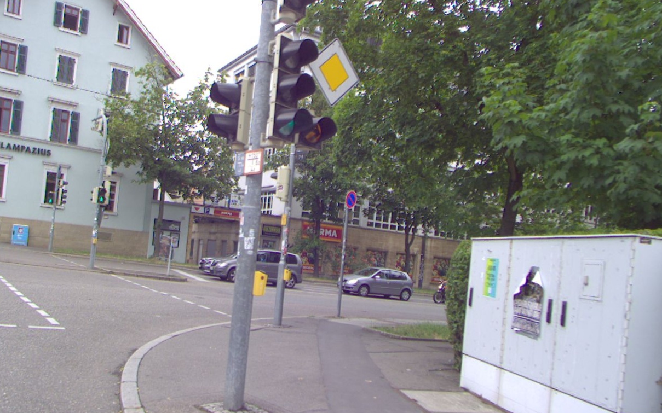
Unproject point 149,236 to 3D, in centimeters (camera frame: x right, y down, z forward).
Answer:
(-1127, 174, 3240)

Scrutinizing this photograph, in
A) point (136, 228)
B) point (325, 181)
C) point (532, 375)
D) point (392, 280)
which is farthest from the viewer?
point (325, 181)

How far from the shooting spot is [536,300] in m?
5.36

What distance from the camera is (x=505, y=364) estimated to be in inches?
226

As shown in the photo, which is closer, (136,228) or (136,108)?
(136,108)

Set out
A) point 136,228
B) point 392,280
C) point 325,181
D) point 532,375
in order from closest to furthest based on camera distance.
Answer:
1. point 532,375
2. point 392,280
3. point 136,228
4. point 325,181

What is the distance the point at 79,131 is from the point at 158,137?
504 centimetres

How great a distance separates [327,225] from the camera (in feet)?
131

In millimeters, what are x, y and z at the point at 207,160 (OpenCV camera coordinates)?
(-7378, -2664, 31587)

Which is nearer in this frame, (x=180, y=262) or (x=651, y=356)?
(x=651, y=356)

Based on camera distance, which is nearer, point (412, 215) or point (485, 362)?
point (485, 362)

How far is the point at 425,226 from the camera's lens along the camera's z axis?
3741cm

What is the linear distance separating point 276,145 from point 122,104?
26.4 metres

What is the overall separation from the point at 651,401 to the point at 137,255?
1224 inches

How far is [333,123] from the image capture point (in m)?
4.64

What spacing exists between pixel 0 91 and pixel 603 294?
103 feet

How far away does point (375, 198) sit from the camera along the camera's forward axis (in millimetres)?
39025

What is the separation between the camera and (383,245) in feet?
141

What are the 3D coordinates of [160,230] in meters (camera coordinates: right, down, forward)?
(-9.41, 1.23, 28.85)

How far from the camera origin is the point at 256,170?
4.43m

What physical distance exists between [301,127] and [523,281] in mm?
2796

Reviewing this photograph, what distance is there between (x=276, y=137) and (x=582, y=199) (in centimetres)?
483

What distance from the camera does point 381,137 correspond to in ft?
48.7
